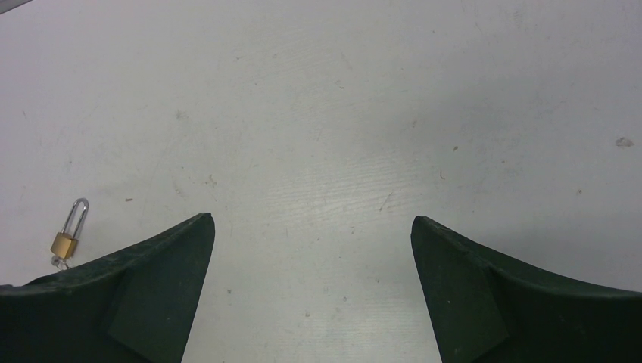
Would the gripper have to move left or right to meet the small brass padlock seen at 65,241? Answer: Left.
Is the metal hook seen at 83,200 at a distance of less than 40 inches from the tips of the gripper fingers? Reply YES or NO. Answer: YES.
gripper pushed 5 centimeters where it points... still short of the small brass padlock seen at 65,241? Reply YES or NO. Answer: YES.
